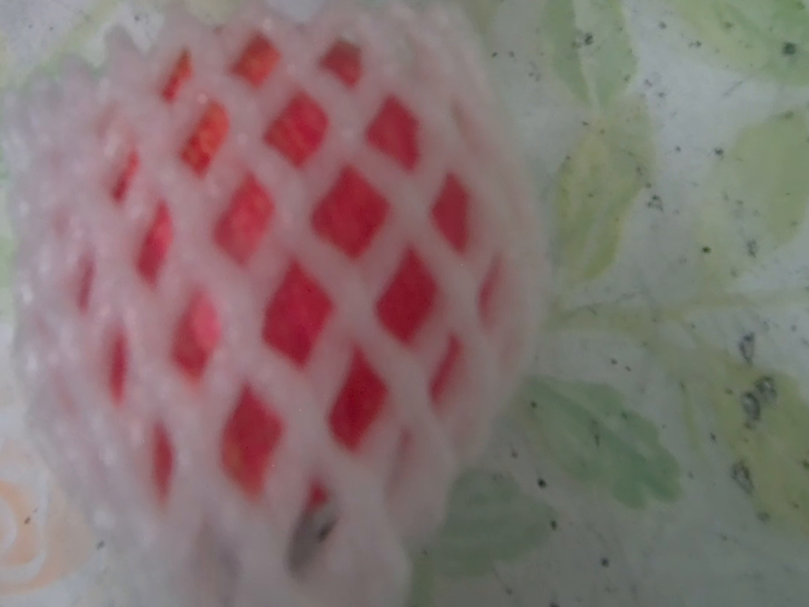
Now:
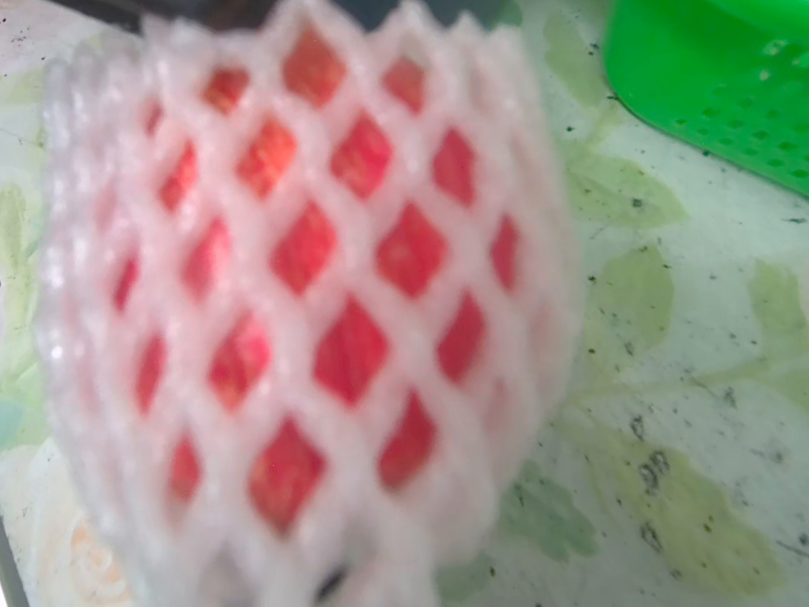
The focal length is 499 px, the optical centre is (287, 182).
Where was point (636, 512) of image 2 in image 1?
[730, 448]
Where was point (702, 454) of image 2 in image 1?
out of view
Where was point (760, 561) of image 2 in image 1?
out of view
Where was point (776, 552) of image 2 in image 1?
out of view
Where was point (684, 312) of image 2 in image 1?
out of view
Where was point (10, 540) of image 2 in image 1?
out of view
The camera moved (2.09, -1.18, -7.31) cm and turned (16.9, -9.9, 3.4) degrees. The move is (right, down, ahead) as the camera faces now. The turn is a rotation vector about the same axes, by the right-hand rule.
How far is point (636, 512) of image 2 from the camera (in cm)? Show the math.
In image 1: (730, 448)
Lens distortion: small, but non-square pixels can throw off triangulation
Depth by eye ≈ 15.0 cm
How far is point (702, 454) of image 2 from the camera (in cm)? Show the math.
In image 1: out of view, so can't triangulate
Depth by eye ≈ 15.3 cm
